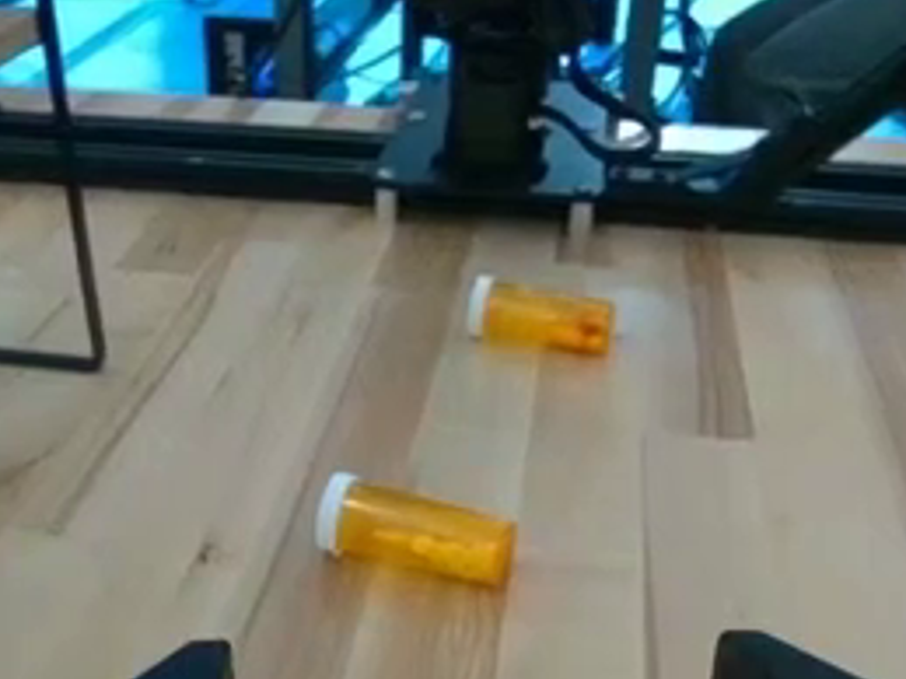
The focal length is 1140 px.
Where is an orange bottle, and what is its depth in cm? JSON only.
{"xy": [383, 526], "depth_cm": 37.2}
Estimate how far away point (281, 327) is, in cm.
52.5
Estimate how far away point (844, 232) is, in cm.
60.9
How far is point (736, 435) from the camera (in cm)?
44.9
